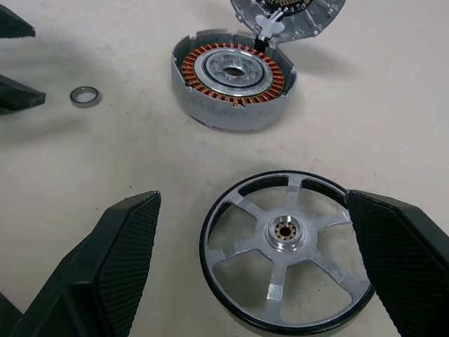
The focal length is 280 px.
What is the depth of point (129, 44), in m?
0.248
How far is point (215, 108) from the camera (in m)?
0.188
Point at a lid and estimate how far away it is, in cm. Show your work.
Position in the image: (279, 21)
Edge pixels: (240, 21), (331, 21)
Apparent span = 331 − 240 = 91 px
True span ≈ 7.1 cm
Distance = focal length × true span / apparent span = 280 × 7.1 / 91 = 21.8 cm
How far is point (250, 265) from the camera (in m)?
0.144
